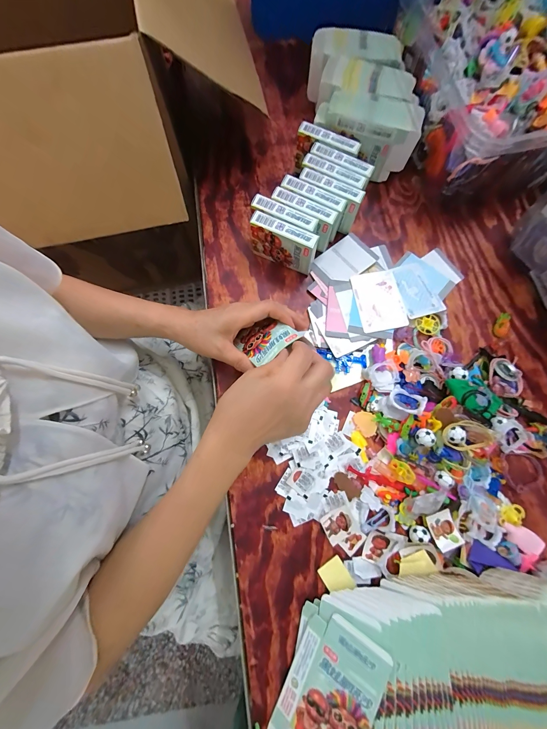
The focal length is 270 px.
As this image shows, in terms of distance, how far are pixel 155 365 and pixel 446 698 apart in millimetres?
496

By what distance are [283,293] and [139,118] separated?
26.3 cm

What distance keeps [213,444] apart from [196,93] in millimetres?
603

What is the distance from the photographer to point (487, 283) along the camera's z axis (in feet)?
1.391

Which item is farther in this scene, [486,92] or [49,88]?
[486,92]

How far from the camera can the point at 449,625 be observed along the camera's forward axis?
0.269 m

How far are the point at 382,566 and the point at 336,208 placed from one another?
1.480 ft

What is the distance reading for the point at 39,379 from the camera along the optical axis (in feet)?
0.682

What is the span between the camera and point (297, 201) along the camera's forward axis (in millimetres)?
368

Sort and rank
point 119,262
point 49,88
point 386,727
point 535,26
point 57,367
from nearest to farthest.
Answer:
point 57,367 → point 386,727 → point 49,88 → point 535,26 → point 119,262

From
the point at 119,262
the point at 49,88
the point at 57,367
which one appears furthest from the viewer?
the point at 119,262

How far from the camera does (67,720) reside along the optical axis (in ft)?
2.500

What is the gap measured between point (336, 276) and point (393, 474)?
0.284 metres

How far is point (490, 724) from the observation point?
249 mm

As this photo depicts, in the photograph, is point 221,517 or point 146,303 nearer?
point 146,303

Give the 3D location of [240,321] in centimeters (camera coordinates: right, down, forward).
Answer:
(-4.0, -5.2, 32.6)

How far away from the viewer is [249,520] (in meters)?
0.339

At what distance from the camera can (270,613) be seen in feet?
1.042

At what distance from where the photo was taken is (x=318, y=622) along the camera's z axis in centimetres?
30.4

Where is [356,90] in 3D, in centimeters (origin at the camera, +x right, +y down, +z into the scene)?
(11.9, -39.1, 39.2)

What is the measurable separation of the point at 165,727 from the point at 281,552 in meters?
0.942

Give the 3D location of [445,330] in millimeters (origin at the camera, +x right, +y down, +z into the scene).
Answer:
(249, -49, 397)

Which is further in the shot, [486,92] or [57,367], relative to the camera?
[486,92]
